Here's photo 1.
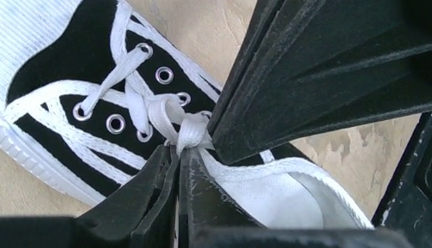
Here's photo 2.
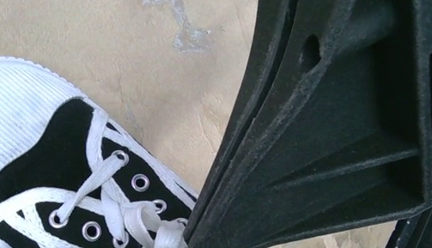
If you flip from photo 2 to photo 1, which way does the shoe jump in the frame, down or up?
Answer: up
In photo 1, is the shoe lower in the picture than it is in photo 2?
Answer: no
